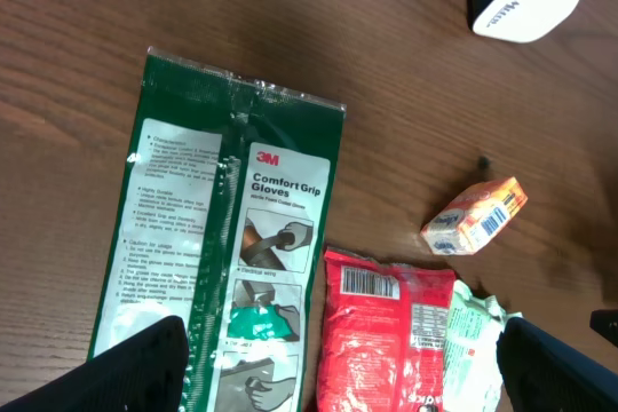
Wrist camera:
[INFO] distance from camera to the green glove pack at 235,147 (inches): 10.0
[INFO] the small orange box long side (inches): 3.4
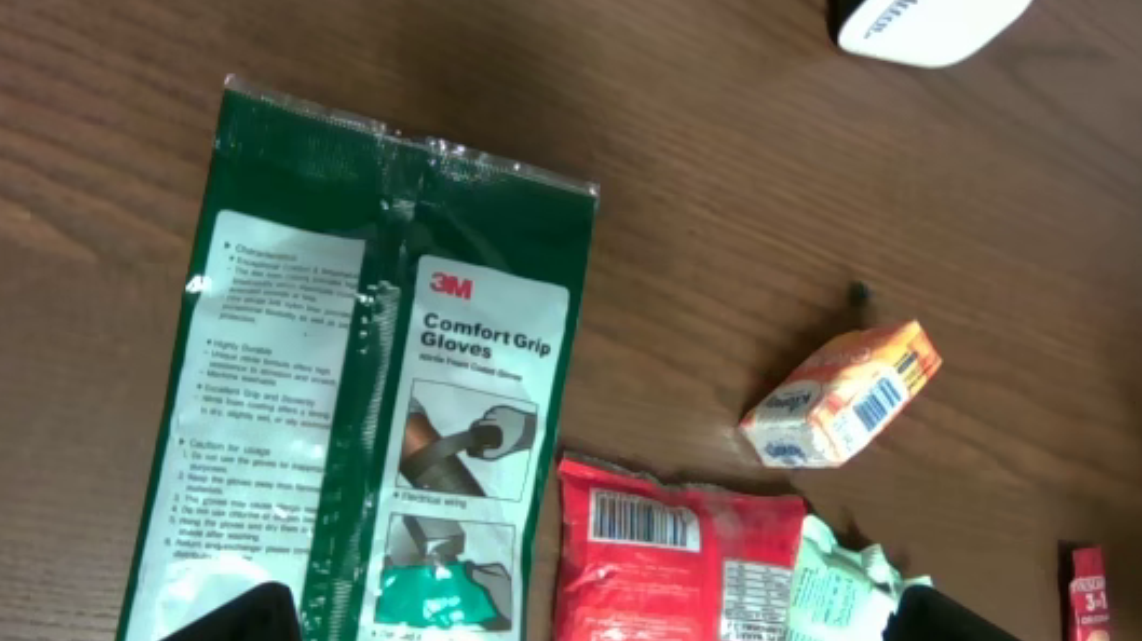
[INFO] distance from camera to the small orange box (inches): 11.0
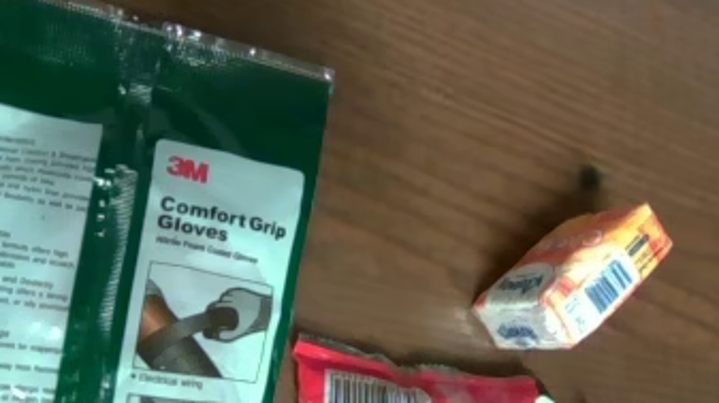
[INFO] distance from camera to the small orange box (inches): 11.0
